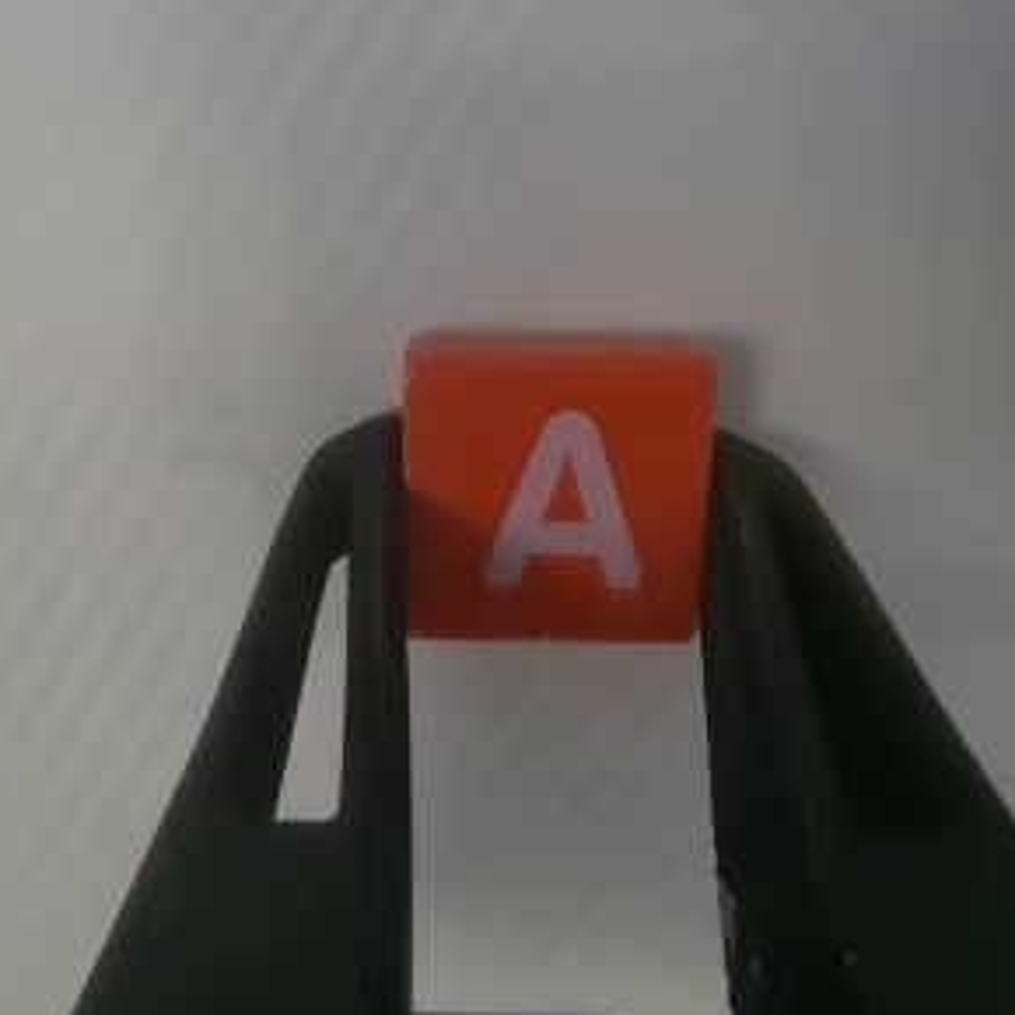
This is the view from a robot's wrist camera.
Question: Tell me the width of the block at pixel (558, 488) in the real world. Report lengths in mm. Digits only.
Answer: 30

